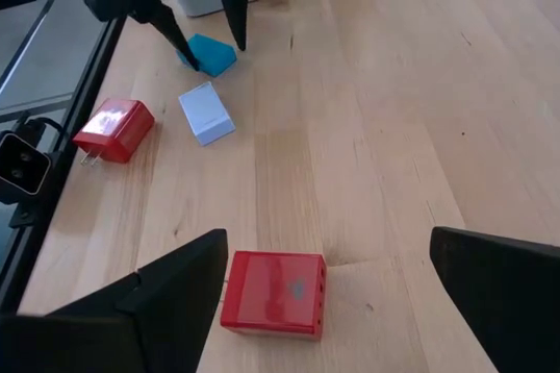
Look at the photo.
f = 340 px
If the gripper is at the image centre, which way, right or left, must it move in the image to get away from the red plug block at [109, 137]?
right

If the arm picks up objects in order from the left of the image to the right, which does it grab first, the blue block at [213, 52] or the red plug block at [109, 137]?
the red plug block

